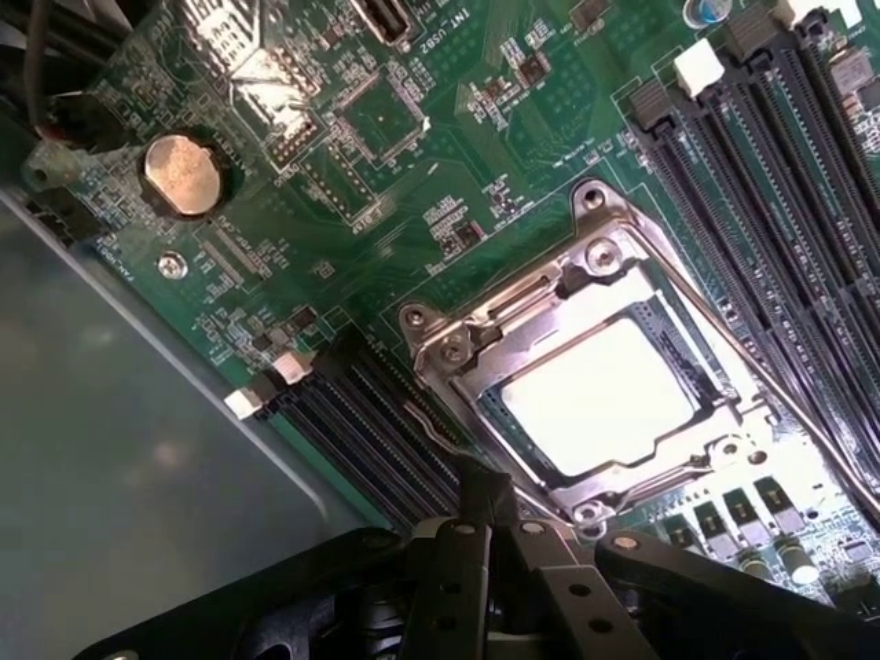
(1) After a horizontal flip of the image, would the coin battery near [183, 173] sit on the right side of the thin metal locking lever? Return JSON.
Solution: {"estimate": "yes"}
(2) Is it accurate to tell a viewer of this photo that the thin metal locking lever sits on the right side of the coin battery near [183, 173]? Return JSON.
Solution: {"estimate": "yes"}
